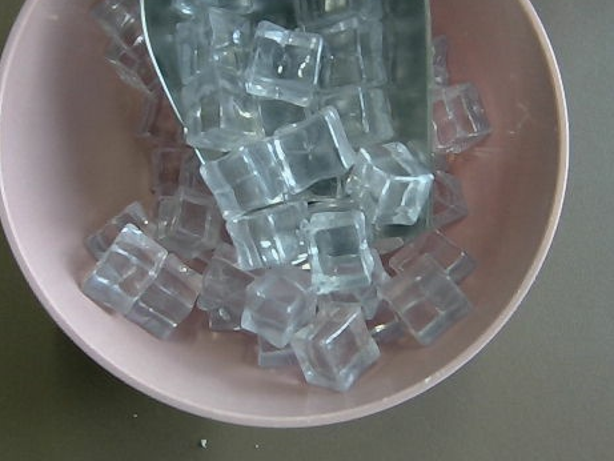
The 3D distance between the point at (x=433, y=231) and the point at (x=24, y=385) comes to 20 centimeters.
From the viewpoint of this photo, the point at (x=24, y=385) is 29 centimeters away.
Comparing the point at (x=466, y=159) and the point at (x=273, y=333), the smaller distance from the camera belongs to the point at (x=273, y=333).
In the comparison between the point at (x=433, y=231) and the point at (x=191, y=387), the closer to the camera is the point at (x=191, y=387).
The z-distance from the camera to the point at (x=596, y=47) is 33 centimeters.
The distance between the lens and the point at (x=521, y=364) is 31 centimeters.
